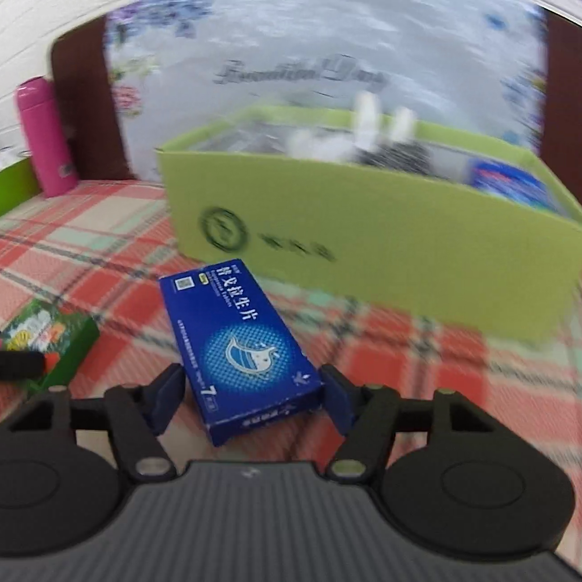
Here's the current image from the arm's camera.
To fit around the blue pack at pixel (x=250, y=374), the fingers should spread 4.6 centimetres.
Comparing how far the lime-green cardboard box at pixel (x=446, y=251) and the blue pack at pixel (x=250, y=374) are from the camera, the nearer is the blue pack.
